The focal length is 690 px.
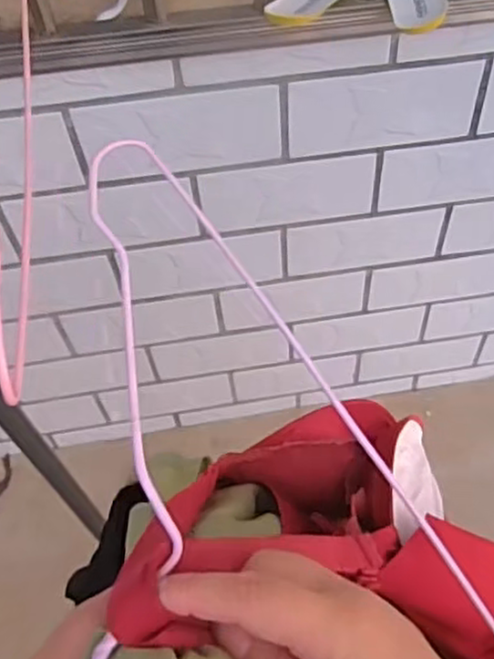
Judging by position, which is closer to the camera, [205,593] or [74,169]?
[205,593]

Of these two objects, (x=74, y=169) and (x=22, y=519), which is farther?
(x=22, y=519)

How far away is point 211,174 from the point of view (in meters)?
0.959

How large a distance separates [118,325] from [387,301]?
0.495 metres

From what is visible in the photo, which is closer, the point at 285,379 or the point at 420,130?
the point at 420,130

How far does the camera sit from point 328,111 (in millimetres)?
879

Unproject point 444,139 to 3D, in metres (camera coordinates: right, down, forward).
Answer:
(0.285, -0.275, 0.953)

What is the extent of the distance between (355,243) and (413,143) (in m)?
0.213

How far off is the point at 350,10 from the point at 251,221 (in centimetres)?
37.4

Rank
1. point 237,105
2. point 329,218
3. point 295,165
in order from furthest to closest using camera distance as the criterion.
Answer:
1. point 329,218
2. point 295,165
3. point 237,105

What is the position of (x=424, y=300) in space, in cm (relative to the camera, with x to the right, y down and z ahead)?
(34.1, -5.7, 129.8)

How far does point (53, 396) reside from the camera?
141.7 centimetres

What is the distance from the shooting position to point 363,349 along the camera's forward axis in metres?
1.428

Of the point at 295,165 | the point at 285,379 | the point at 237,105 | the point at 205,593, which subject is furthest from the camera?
the point at 285,379

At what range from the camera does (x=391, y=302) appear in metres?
1.281

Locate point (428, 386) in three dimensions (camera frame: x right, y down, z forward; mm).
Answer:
(418, 127, 1570)

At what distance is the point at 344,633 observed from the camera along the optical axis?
26.2 cm

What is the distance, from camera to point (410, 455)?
470 millimetres

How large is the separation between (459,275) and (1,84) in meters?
0.843

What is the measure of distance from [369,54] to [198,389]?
864mm

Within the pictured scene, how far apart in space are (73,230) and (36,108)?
219 mm

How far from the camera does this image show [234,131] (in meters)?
0.887

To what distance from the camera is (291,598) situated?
0.879 ft
